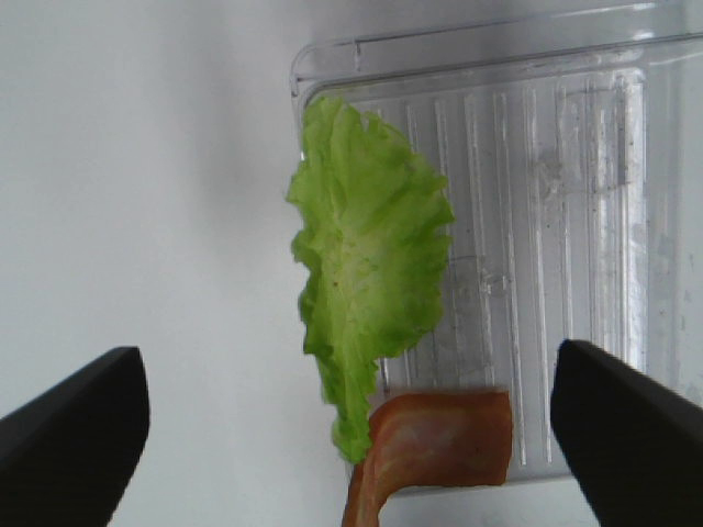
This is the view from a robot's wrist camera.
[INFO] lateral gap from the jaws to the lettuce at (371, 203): Right by 1.0 cm.
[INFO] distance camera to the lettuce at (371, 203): 19.8 cm.
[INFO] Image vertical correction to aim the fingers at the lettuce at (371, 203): Up.
